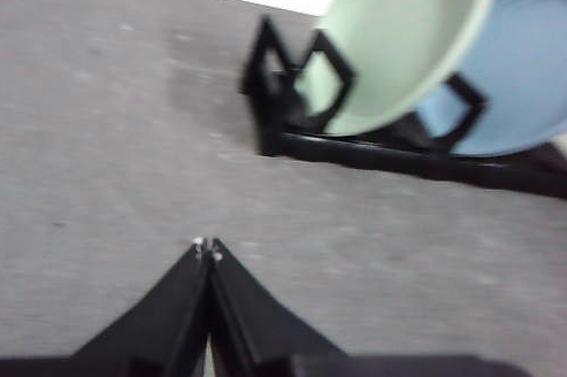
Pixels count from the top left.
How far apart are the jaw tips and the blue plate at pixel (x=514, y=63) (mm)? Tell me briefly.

445 millimeters in a straight line.

